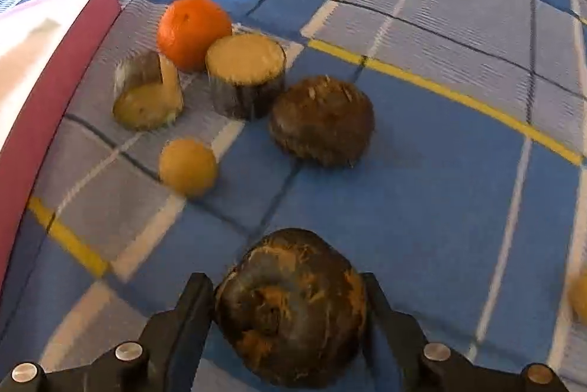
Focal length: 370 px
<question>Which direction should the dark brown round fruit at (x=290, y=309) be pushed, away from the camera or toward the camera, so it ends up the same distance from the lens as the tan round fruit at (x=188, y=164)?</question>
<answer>away from the camera</answer>
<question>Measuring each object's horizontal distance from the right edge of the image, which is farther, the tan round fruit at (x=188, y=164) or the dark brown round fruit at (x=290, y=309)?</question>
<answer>the tan round fruit</answer>
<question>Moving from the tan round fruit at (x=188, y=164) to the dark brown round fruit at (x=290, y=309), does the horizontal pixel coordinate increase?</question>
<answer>yes</answer>
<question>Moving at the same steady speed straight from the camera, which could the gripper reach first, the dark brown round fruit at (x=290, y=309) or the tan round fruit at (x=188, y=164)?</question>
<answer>the dark brown round fruit</answer>
